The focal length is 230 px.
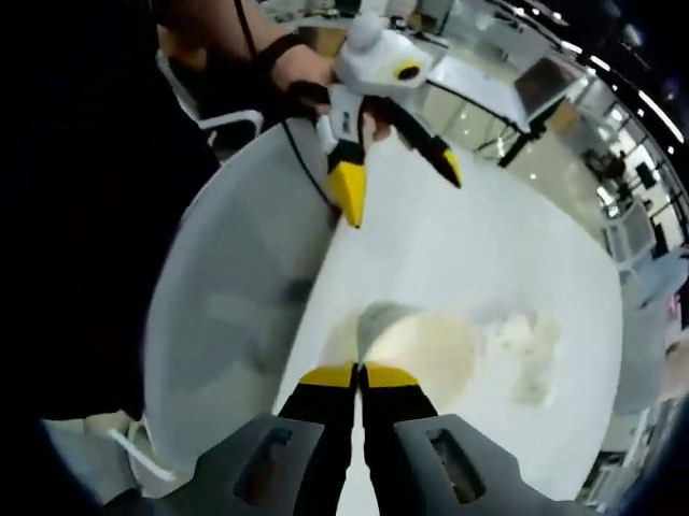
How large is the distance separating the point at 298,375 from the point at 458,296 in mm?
268

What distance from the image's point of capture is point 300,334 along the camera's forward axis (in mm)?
288

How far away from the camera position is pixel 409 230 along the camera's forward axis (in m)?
0.370

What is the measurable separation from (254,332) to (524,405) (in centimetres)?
43.9

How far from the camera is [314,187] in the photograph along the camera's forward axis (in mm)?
311

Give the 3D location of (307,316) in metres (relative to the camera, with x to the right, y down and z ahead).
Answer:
(-0.065, 0.074, 0.298)

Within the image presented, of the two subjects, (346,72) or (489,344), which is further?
(489,344)

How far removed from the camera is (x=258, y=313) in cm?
26.6

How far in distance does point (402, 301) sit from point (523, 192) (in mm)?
479

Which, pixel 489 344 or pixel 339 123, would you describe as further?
pixel 489 344

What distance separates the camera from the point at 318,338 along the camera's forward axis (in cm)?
29.0

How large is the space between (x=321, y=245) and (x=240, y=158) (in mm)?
186

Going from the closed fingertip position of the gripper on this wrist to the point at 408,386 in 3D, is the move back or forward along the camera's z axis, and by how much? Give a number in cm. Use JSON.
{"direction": "back", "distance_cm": 4.9}

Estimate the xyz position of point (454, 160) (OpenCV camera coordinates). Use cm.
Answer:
(11.7, -12.0, 23.5)

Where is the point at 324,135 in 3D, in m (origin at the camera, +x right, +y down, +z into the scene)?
(-0.027, -0.107, 0.171)

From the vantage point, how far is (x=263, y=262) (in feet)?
0.859

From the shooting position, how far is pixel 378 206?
37.7 centimetres

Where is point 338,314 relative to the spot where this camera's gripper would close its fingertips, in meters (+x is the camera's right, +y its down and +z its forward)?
(-0.035, 0.016, 0.178)

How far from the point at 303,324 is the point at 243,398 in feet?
0.436

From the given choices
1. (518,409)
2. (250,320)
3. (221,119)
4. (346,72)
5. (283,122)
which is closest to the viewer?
(346,72)

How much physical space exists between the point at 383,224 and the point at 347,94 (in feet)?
0.734

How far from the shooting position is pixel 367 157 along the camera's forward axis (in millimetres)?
416

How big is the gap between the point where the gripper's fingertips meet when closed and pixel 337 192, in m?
0.124

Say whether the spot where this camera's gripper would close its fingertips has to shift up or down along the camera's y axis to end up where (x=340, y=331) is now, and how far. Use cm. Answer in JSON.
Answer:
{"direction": "down", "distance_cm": 3.8}

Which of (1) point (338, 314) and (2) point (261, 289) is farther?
(1) point (338, 314)

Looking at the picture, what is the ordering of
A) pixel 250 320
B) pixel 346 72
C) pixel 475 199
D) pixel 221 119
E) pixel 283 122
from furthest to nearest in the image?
1. pixel 221 119
2. pixel 475 199
3. pixel 250 320
4. pixel 283 122
5. pixel 346 72

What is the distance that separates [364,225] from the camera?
360mm
